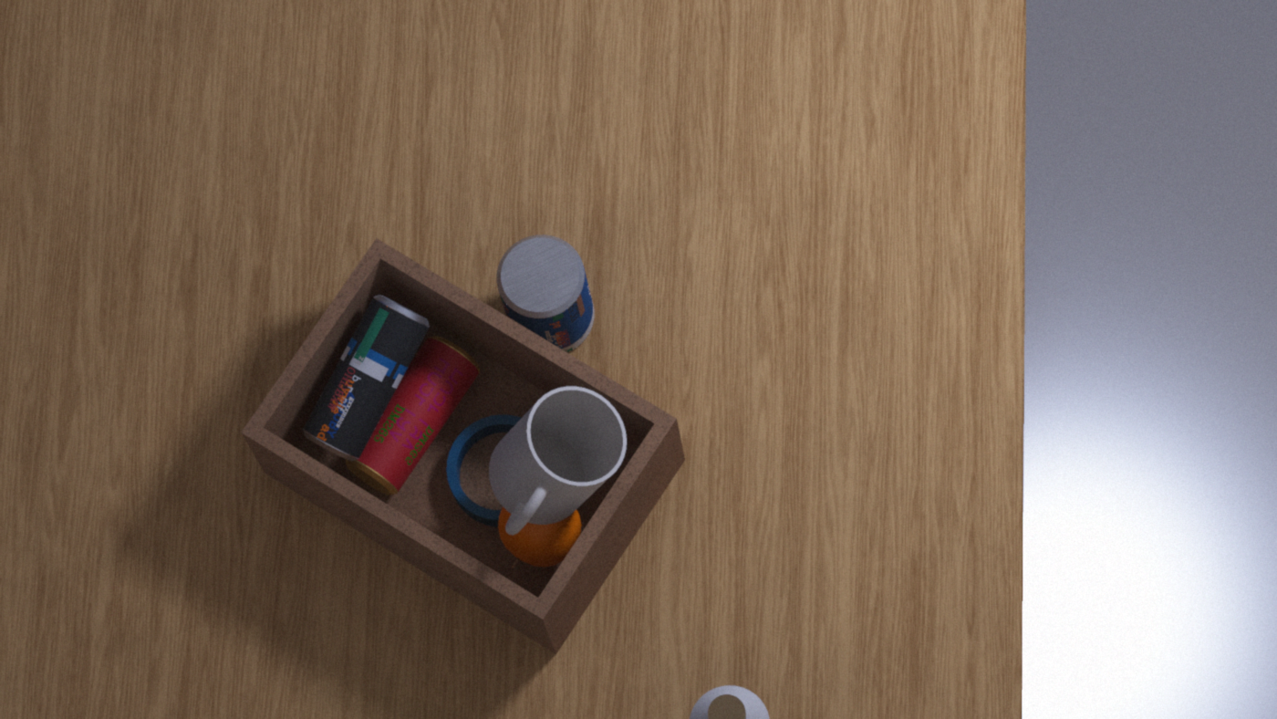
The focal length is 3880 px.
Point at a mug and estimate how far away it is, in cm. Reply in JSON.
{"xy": [556, 456], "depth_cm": 321.5}
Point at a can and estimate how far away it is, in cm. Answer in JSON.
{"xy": [415, 414], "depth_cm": 326.7}
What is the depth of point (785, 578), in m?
3.257
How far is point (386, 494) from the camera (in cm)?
330.1
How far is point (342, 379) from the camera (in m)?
3.226
